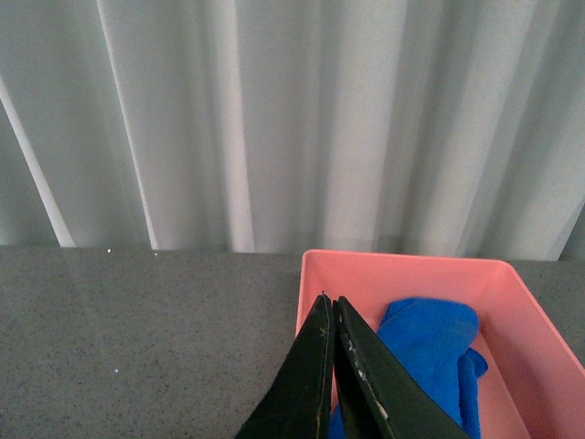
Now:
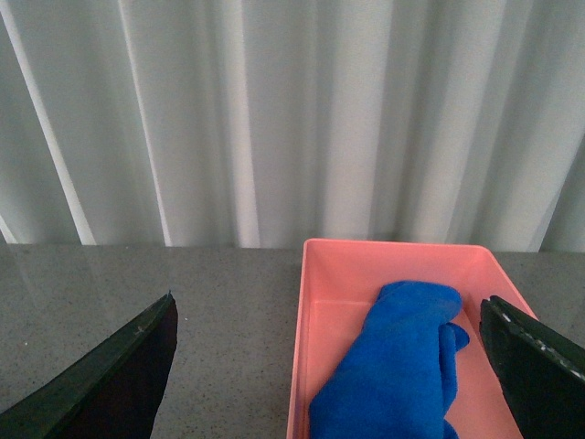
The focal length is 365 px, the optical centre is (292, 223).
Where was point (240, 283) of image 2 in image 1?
[232, 293]
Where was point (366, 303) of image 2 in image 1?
[371, 320]
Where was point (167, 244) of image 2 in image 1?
[154, 247]
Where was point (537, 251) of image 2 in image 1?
[556, 259]
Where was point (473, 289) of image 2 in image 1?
[491, 307]
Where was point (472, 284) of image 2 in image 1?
[490, 302]
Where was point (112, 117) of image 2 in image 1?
[89, 107]
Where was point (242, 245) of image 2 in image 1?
[235, 249]
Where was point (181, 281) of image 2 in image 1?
[166, 291]
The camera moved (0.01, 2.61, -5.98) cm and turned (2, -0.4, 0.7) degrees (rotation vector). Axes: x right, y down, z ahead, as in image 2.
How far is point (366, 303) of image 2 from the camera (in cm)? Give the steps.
In image 1: (371, 320)
Lens distortion: small
Without the rotation = (371, 320) rotated by (-2, 0.4, -0.7) degrees = (376, 333)
Parallax in y = 333 - 303 = 30 px
Pixels from centre = 333 - 223 = 110 px
Depth = (focal length · move down - pixels from centre · move ahead) / parallax = (365 · 2.61 - 110 · (-5.98)) / 30 = (952.65 - (-657.8)) / 30 = 1610.45 / 30 = 53.7 cm
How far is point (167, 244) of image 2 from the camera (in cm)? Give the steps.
In image 1: (154, 247)
Lens distortion: small
Without the rotation = (154, 247) rotated by (-2, 0.4, -0.7) degrees = (157, 261)
Parallax in y = 261 - 244 = 17 px
Pixels from centre = 261 - 223 = 38 px
Depth = (focal length · move down - pixels from centre · move ahead) / parallax = (365 · 2.61 - 38 · (-5.98)) / 17 = (952.65 - (-227.24)) / 17 = 1179.89 / 17 = 69.4 cm
